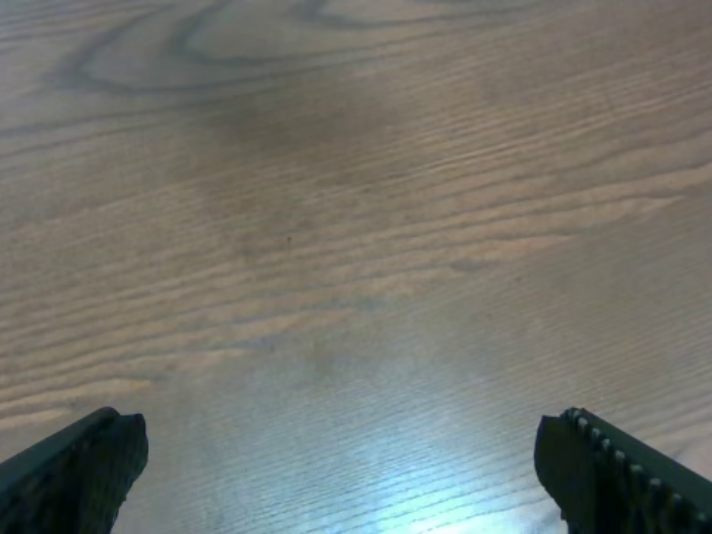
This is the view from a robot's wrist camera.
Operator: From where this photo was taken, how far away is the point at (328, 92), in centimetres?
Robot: 39
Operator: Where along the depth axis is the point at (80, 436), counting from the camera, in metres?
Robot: 0.08
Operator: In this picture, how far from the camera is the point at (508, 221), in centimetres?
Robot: 39
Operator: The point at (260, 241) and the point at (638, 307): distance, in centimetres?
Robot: 30
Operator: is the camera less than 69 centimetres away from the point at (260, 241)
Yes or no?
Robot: Yes.
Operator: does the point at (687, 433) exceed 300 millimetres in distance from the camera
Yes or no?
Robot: Yes.
